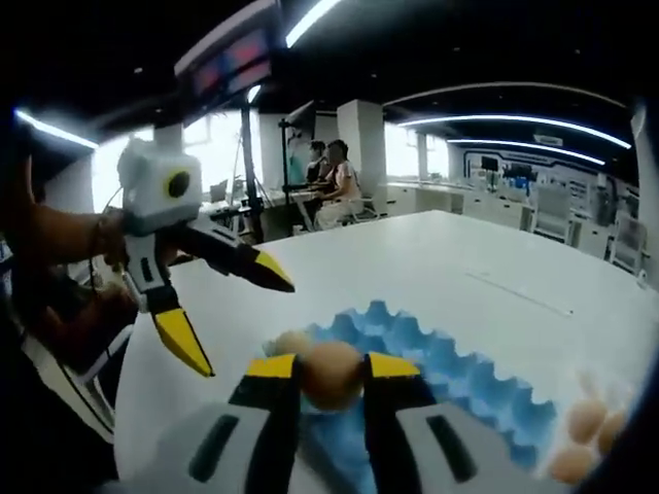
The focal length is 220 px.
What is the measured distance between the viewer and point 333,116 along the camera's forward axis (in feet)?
14.212

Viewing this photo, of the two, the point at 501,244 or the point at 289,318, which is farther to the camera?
the point at 501,244

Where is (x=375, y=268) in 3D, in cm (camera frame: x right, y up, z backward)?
(8.1, -2.6, -40.6)

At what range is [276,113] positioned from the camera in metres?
3.768

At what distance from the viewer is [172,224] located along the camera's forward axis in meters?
0.149

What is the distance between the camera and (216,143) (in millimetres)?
3290

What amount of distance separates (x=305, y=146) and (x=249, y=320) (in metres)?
1.670

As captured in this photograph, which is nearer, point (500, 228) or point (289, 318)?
point (289, 318)

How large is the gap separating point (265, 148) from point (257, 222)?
12.898 ft

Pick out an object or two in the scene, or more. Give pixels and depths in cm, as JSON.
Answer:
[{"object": "tray", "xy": [463, 372], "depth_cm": 13.9}, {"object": "seated egg", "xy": [289, 343], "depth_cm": 16.1}]

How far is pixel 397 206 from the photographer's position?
3.195 meters

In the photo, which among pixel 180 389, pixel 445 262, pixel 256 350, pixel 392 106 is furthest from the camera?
pixel 392 106

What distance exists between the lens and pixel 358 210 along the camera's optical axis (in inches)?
86.05

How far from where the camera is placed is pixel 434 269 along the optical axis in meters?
0.385

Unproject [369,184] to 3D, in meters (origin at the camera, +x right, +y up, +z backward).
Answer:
(0.728, 1.394, -4.120)

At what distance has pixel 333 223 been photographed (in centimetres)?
216.7

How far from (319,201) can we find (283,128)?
923 millimetres

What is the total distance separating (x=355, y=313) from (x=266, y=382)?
16.6 cm
